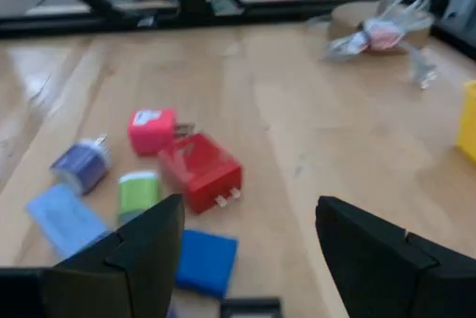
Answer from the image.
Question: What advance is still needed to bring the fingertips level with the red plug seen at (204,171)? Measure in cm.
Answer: approx. 11.2 cm

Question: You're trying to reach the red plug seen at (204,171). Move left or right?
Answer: left

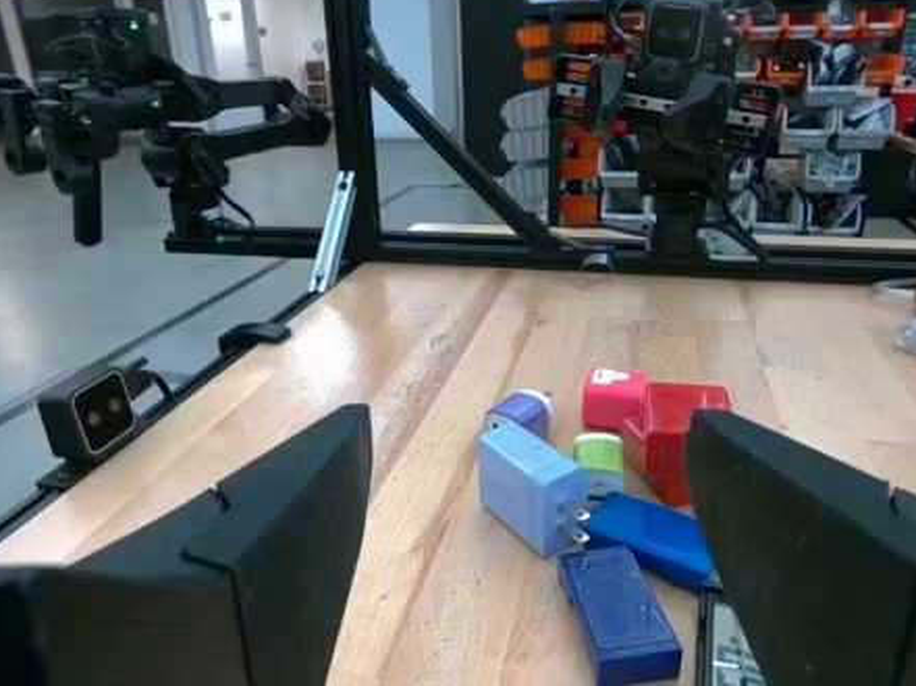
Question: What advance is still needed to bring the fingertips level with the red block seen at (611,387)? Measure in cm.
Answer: approx. 29.4 cm

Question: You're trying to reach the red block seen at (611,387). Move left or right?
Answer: right

